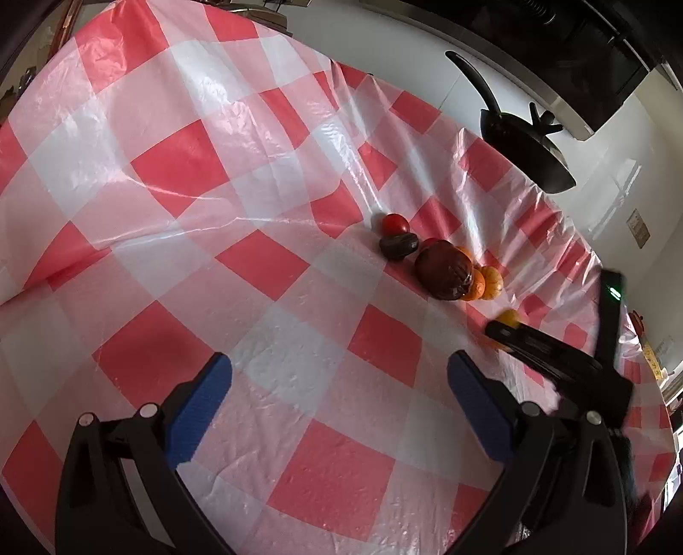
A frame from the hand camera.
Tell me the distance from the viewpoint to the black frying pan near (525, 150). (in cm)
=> 39.8 centimetres
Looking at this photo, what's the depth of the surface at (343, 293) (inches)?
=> 8.2 inches
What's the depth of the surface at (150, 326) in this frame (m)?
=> 0.116 metres
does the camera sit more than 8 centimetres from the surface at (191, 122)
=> yes
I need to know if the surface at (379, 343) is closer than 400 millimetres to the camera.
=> yes
